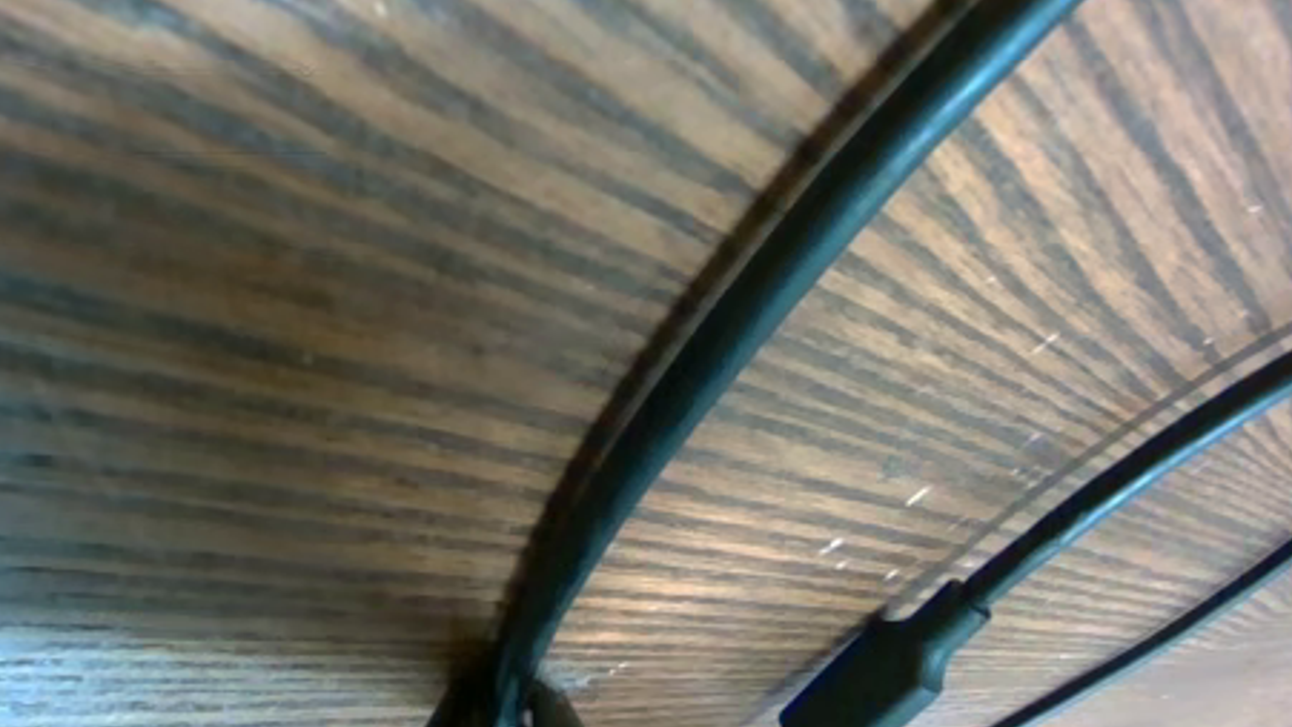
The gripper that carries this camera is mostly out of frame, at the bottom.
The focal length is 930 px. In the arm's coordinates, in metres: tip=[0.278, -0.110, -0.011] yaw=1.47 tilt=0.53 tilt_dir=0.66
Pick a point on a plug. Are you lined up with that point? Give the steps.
Plug: at (872, 694)
Spot straight below the gripper: (490, 691)
Gap right in the picture ≈ 0.052 m
Gap up in the picture ≈ -0.026 m
Picture right, in the arm's axes = (cos(yaw), sin(yaw)) = (cos(1.47), sin(1.47)) = (0.101, 0.995)
Picture up, in the arm's axes = (-sin(yaw), cos(yaw)) = (-0.995, 0.101)
Move = gap right · picture right + gap up · picture up = 0.052 · (0.101, 0.995) + (-0.026) · (-0.995, 0.101) = (0.031, 0.049) m
New position = tip + move = (0.278, -0.110) + (0.031, 0.049) = (0.309, -0.061) m
Length of the move = √(0.031² + 0.049²) = 0.058 m
Lined up (within 0.02 m)? 0.058 ≥ 0.02, so no
